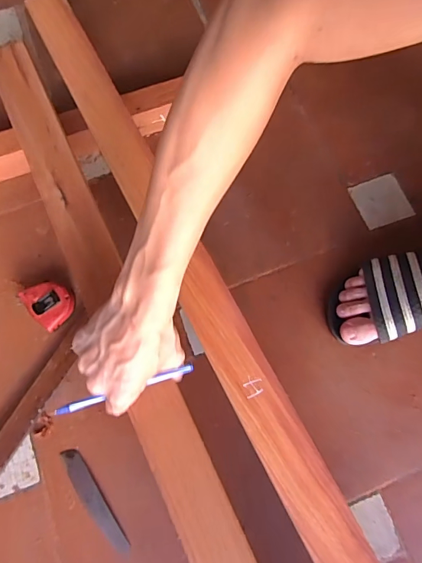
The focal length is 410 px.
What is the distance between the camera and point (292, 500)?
1.307ft

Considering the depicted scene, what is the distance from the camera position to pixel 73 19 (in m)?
0.571

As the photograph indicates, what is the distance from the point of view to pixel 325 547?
388 millimetres

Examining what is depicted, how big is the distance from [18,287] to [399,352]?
20.62 inches

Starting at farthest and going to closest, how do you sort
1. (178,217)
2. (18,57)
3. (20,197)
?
(20,197) → (18,57) → (178,217)

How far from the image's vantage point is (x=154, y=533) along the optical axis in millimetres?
497

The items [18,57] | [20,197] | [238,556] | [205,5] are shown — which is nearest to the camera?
[238,556]

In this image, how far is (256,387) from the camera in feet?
1.410

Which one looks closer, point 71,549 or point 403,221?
point 71,549

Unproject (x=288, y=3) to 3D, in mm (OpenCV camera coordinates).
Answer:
(41, -149, 219)

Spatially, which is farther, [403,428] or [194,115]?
[403,428]

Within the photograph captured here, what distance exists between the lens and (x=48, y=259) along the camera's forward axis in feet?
1.905

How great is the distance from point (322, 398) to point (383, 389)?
81mm

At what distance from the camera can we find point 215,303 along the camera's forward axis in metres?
0.459

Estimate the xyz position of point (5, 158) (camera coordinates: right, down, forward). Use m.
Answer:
(-0.291, -0.175, 0.582)

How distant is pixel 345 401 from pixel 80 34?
1.995ft

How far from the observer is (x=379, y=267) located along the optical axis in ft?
1.757

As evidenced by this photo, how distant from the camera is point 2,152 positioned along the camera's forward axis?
578mm

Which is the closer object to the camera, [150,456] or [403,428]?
[150,456]

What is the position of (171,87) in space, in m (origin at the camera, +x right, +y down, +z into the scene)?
(-0.057, -0.282, 0.598)

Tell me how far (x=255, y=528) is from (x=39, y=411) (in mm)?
297

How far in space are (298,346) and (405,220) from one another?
249 millimetres

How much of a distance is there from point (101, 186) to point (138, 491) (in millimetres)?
426
